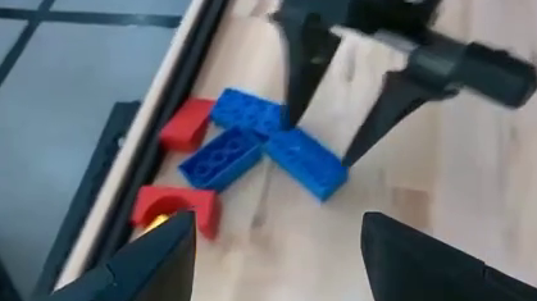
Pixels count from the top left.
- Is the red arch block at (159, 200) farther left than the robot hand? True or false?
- true
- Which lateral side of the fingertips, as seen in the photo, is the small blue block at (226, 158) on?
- left
